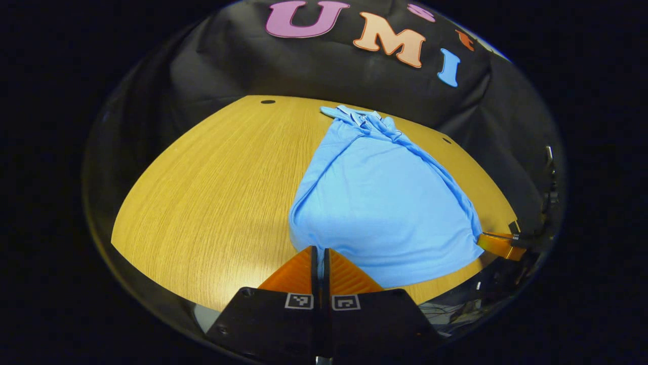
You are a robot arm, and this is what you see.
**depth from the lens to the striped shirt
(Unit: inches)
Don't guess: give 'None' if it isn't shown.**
None

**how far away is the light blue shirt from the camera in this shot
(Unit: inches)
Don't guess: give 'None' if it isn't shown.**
From where the picture was taken, the light blue shirt is about 8in away.

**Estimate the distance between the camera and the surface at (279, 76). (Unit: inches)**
The depth of the surface at (279, 76) is 19in.

